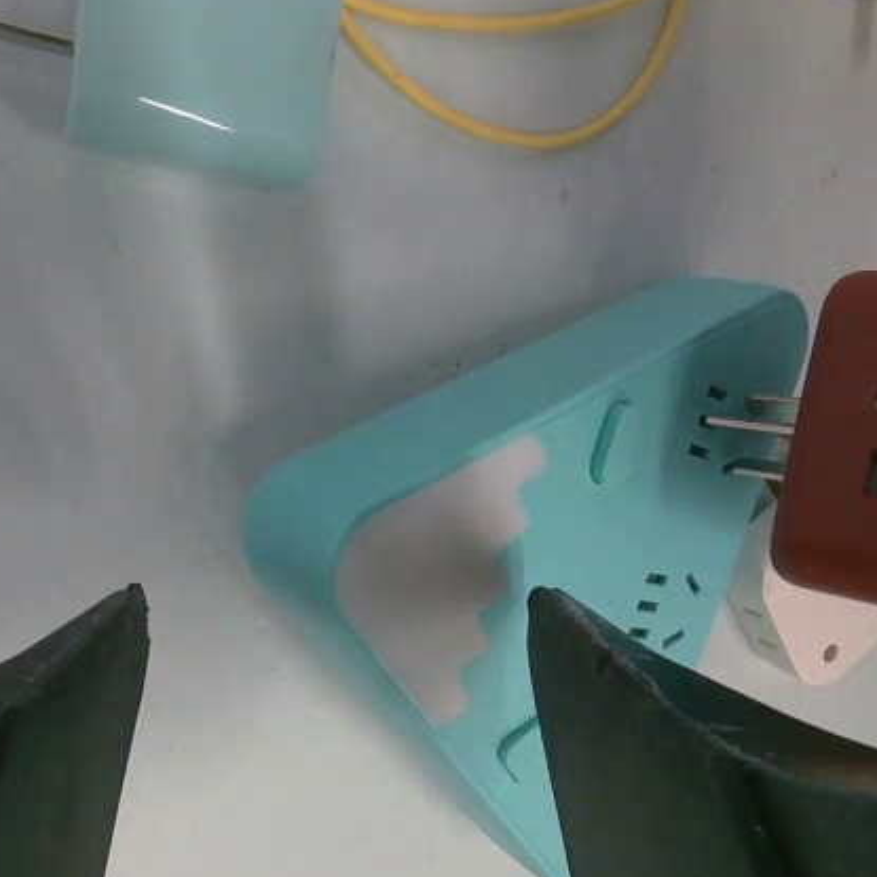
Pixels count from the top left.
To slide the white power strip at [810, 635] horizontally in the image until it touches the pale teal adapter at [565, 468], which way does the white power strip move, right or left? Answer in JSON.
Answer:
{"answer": "left"}
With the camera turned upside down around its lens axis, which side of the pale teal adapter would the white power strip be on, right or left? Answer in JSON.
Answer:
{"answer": "left"}
